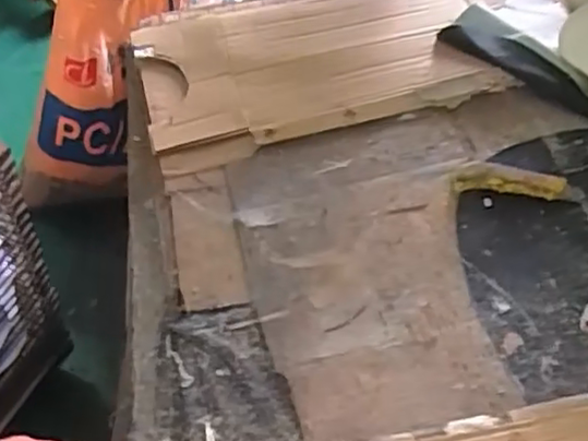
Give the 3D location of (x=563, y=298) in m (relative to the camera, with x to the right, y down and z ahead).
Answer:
(0.287, 0.081, 0.795)

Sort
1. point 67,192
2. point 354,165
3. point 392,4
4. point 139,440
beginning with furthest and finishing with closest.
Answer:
1. point 67,192
2. point 392,4
3. point 354,165
4. point 139,440

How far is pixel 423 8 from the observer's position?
3.469 ft

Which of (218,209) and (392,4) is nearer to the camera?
(218,209)

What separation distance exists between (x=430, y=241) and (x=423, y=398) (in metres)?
0.181

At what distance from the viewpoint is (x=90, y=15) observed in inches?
54.79

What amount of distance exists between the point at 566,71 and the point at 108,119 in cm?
97.1

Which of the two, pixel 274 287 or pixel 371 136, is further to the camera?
pixel 371 136

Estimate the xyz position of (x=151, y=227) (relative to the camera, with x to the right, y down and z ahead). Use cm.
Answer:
(-17.6, 0.8, 88.5)

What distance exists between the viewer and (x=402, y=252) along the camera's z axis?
81.9cm

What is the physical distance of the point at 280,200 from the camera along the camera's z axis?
87.1cm

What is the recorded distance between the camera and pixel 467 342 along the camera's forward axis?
76.8 cm

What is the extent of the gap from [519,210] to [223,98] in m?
0.401

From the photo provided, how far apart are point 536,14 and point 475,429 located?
61.2 centimetres

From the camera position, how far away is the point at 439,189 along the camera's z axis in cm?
87.1

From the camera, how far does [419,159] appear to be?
0.908 m

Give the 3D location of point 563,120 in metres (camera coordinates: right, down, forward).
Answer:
(0.346, -0.130, 0.941)

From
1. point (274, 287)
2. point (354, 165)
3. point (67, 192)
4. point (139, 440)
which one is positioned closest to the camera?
point (139, 440)

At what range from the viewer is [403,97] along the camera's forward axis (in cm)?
94.5

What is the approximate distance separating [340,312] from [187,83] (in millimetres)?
387

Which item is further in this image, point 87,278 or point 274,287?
point 87,278

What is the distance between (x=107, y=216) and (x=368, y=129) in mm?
1011

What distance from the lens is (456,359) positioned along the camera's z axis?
2.483ft
